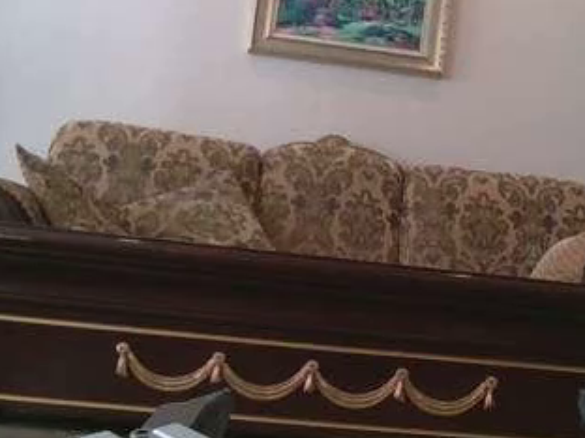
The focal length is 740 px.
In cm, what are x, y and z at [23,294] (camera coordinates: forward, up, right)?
(87.9, -8.8, -30.8)

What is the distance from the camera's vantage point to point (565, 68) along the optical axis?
301.9 centimetres

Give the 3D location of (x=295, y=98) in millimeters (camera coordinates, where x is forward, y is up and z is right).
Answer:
(3022, 492, 17)

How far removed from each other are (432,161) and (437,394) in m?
2.21

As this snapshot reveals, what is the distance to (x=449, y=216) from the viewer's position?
2642 mm

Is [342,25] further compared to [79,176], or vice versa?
[342,25]

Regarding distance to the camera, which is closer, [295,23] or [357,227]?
[357,227]

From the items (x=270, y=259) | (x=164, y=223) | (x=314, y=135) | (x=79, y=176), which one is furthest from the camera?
(x=314, y=135)

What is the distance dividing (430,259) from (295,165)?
603mm

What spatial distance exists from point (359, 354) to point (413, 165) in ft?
6.50

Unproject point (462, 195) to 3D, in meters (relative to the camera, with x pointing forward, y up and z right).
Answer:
(2.669, 0.086, 0.628)

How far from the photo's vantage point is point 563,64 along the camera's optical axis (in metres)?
3.02

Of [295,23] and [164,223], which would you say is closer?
[164,223]

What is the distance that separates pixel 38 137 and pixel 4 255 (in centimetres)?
227.0

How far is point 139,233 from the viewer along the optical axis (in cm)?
238.8

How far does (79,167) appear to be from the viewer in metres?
2.66

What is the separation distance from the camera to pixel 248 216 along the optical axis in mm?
2542

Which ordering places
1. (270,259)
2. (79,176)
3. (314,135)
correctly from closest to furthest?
(270,259) < (79,176) < (314,135)

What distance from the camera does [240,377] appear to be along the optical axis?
2.862 ft

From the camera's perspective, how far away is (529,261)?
2.59 metres

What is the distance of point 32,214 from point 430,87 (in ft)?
5.52

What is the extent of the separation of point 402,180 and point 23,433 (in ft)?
4.99

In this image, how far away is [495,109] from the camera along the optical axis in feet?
9.87
